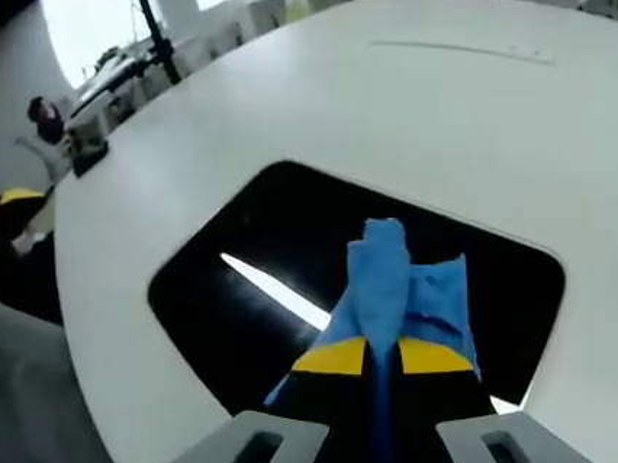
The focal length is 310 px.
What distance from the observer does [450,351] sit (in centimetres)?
9.0

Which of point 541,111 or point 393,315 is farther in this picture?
point 541,111

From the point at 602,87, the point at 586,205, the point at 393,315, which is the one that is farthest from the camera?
the point at 602,87

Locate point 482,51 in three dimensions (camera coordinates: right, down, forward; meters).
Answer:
(0.234, -0.252, 0.324)

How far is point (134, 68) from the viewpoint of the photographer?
665 mm

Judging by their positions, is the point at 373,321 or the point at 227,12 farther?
the point at 227,12

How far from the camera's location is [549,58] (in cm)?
27.3

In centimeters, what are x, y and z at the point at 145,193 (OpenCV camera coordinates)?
(-18.8, -3.7, 31.4)

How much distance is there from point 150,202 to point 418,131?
0.276 m

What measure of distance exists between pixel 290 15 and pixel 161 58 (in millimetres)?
3230

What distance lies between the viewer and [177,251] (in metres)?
0.222

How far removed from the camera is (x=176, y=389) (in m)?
0.154

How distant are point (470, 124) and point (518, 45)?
270 mm

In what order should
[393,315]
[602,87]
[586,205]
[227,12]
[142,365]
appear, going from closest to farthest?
1. [393,315]
2. [586,205]
3. [142,365]
4. [602,87]
5. [227,12]

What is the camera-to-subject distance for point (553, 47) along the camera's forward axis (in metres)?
0.296

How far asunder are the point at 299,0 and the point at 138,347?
3.950 meters

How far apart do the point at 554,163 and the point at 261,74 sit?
453 millimetres

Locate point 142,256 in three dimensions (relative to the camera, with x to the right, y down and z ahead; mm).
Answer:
(-148, 24, 243)

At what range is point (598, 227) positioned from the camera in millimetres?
126

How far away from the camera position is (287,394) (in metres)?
0.076

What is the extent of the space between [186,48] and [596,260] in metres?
4.757

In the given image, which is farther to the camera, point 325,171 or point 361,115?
point 361,115

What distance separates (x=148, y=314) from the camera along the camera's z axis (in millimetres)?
198
